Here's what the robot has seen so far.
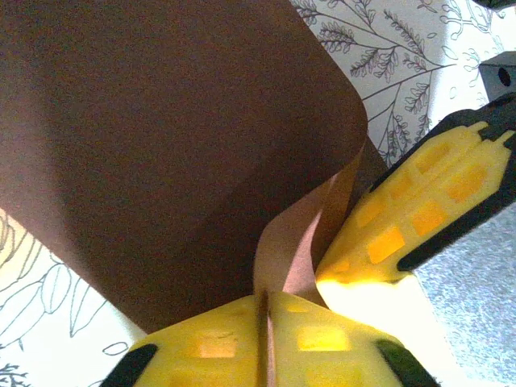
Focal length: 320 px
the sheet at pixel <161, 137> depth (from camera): 8.2 centimetres
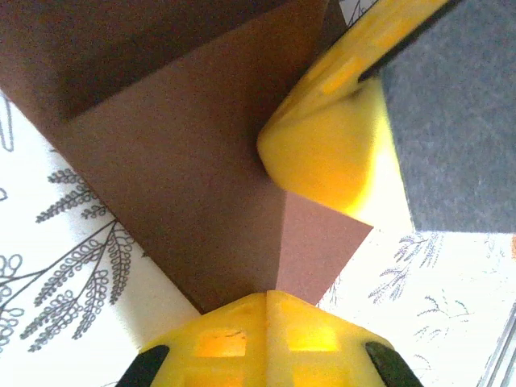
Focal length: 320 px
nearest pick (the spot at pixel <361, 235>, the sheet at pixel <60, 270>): The sheet at pixel <60, 270>
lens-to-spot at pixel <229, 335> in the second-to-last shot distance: 7.0 centimetres
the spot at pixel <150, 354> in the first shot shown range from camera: 6.2 centimetres
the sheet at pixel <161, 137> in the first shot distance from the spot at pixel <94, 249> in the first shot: 3.2 centimetres
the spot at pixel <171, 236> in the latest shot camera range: 7.6 centimetres
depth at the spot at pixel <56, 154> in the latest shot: 6.0 centimetres
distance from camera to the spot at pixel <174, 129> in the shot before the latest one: 8.4 centimetres
